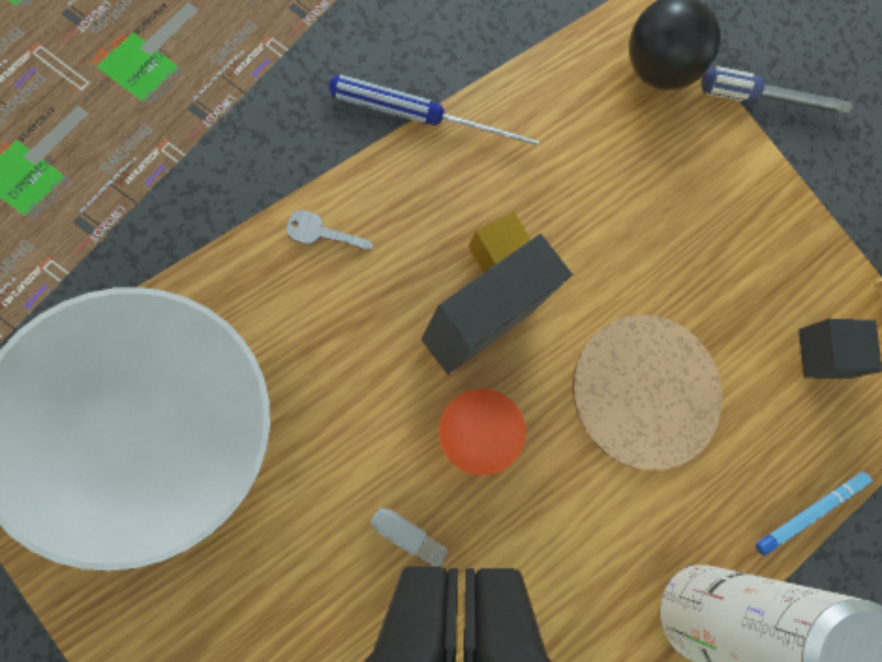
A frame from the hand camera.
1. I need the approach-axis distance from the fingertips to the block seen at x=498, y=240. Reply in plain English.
0.304 m ahead.
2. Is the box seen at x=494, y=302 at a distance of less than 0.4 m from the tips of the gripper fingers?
Yes
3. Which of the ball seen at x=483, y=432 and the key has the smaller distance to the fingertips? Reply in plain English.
It's the ball that's closer.
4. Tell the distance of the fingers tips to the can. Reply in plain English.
0.228 m, roughly.
